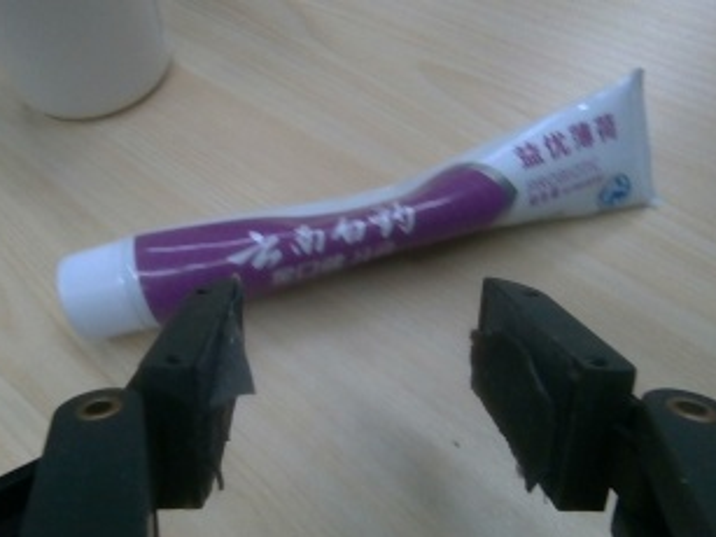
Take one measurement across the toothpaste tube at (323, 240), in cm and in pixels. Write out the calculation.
True span: about 18.8 cm
Endpoints: (71, 323), (645, 135)
Apparent span = sqrt((645 - 71)^2 + (323 - 135)^2) = 604 px
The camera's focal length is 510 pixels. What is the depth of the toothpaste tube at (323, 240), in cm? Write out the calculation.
Depth = focal length * true span / apparent span = 510 * 18.8 / 604 = 15.9 cm
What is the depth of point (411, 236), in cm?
14.7
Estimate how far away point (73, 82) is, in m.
0.202
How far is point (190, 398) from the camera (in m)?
0.069
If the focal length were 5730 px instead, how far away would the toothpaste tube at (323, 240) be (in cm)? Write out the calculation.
Depth = focal length * true span / apparent span = 5730 * 18.8 / 604 = 178.4 cm
